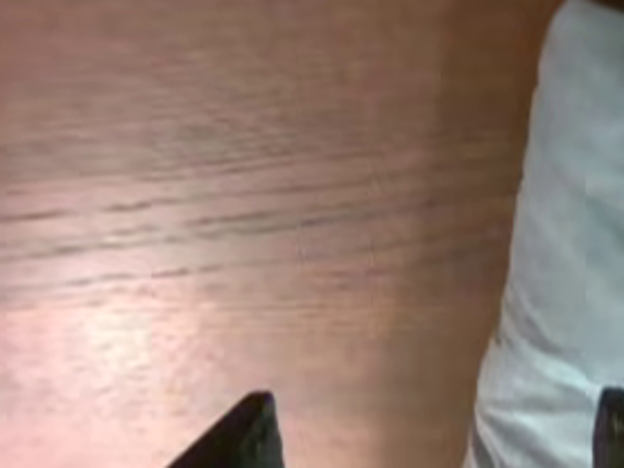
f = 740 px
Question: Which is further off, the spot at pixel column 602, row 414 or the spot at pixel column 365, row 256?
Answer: The spot at pixel column 365, row 256

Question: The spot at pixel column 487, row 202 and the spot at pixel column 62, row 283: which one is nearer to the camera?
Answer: The spot at pixel column 487, row 202

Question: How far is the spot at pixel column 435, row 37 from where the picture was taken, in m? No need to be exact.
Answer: 0.15 m

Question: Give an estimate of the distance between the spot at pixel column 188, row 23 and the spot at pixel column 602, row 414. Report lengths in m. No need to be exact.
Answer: 0.12 m

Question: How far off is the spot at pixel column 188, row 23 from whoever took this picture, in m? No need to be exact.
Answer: 0.16 m

